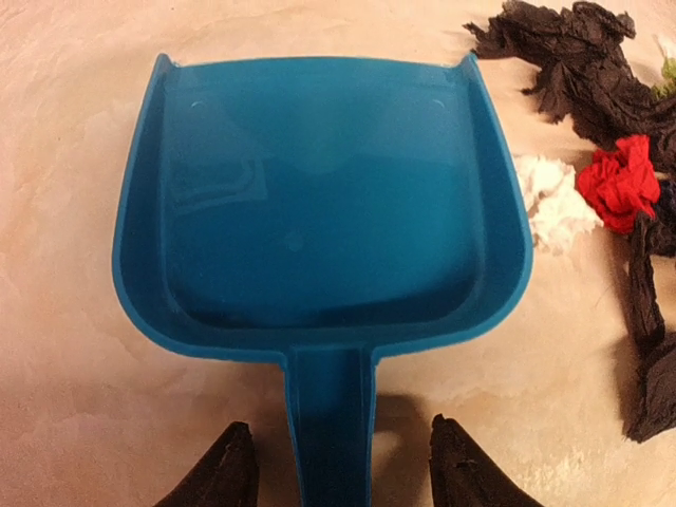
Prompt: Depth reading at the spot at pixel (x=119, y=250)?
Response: 8.4 cm

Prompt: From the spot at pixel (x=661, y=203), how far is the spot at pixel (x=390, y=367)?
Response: 12.5 cm

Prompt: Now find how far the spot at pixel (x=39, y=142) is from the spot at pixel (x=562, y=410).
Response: 23.2 cm

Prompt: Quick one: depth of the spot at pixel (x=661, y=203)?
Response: 10.8 cm

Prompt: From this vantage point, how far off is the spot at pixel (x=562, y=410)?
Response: 10.1 cm

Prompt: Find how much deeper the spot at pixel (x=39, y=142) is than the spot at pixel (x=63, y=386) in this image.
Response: 2.7 cm

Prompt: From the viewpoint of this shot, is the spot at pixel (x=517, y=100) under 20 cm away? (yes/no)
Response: yes

